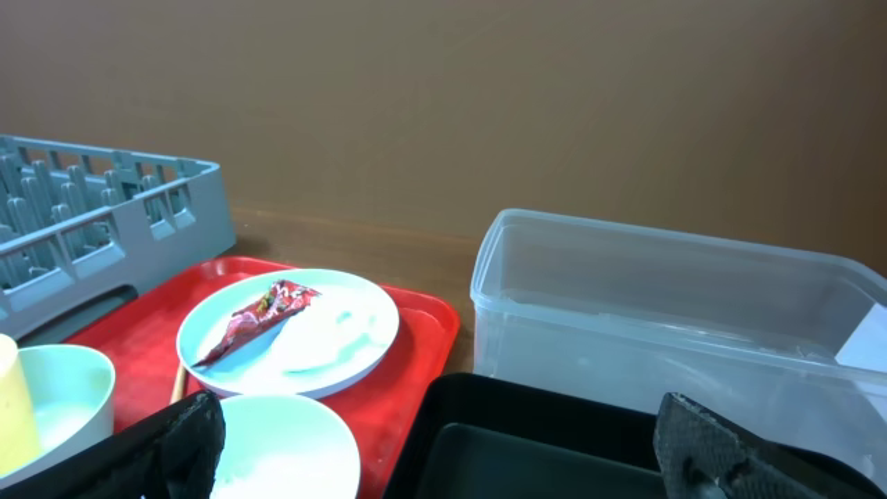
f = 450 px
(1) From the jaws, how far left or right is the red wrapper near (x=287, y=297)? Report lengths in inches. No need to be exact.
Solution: Laterally, the red wrapper near (x=287, y=297) lies away from the gripper tips by 6 inches left.
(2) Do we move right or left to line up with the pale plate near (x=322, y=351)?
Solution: To grasp the pale plate near (x=322, y=351), the jaws have to slide left.
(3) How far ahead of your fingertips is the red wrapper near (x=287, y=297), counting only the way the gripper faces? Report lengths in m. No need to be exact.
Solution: Along the tool axis, the red wrapper near (x=287, y=297) sits beyond the tool tip by 0.31 meters.
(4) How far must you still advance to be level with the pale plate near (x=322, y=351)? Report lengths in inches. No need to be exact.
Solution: To be level with the pale plate near (x=322, y=351), the gripper must still advance 9 inches.
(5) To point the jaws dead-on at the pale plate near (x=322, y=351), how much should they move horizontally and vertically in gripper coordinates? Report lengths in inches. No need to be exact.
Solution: The sideways and vertical offset from the gripper's axis to the pale plate near (x=322, y=351) is 4 inches left and 7 inches down.
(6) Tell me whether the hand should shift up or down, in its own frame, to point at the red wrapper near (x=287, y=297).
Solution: For pointing at the red wrapper near (x=287, y=297), the required vertical shift in the tool frame is down.
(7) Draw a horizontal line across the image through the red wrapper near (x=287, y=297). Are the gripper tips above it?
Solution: No.
